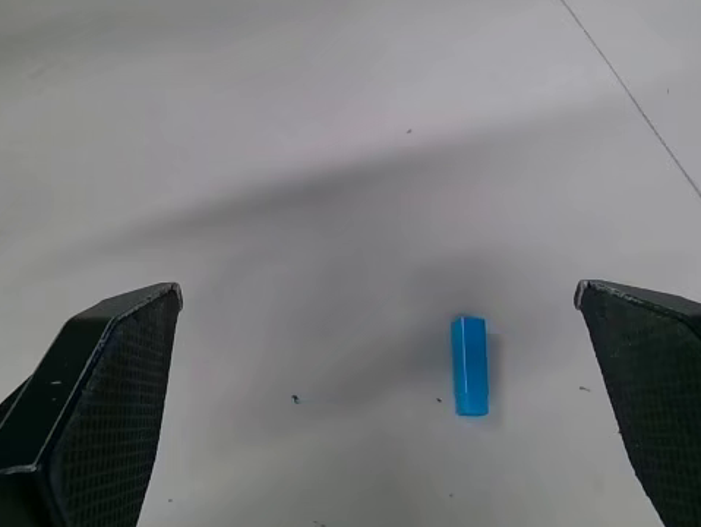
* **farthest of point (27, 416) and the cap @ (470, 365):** cap @ (470, 365)
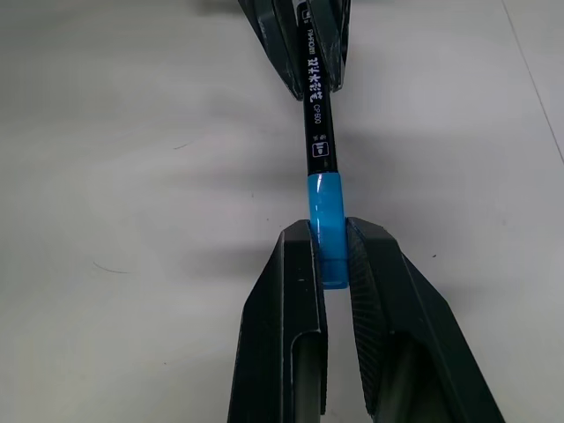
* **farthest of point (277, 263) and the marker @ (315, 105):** marker @ (315, 105)
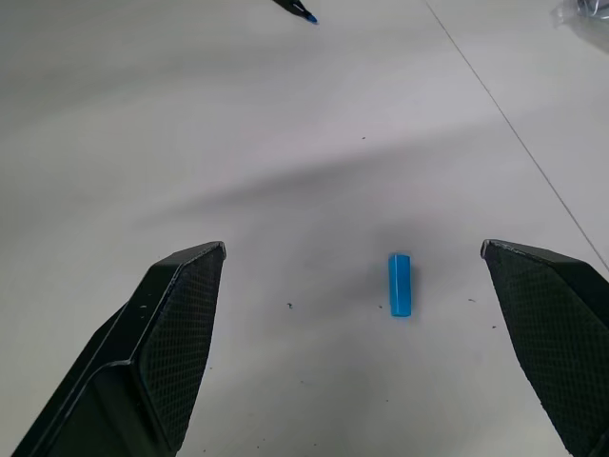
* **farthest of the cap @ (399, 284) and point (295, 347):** cap @ (399, 284)
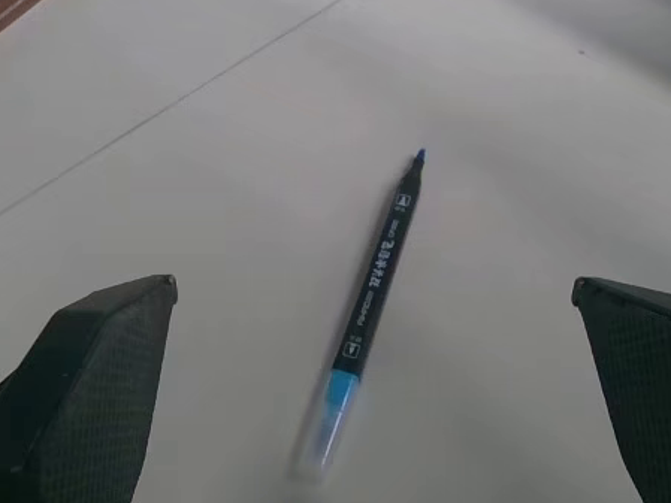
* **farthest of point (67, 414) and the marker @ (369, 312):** marker @ (369, 312)
